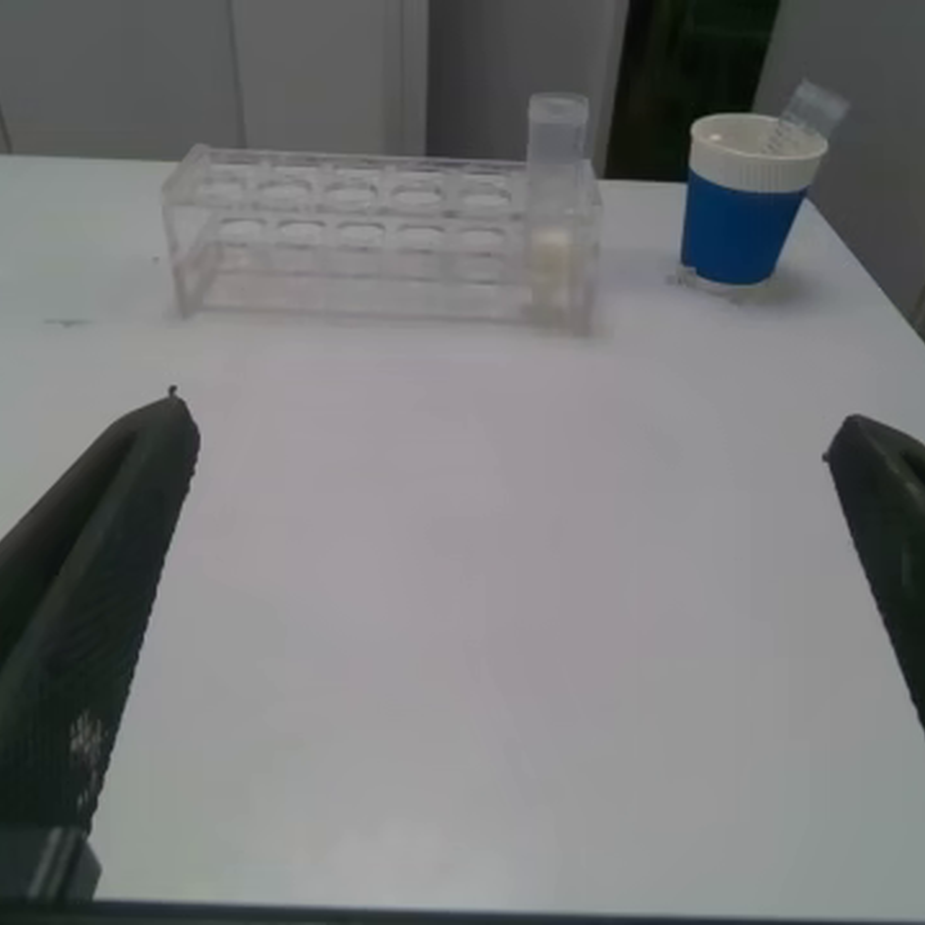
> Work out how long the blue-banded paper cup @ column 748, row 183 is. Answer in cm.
10.1 centimeters.
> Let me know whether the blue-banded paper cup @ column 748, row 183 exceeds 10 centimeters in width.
Nope.
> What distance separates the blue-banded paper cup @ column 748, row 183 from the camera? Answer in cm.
47.0 centimeters.
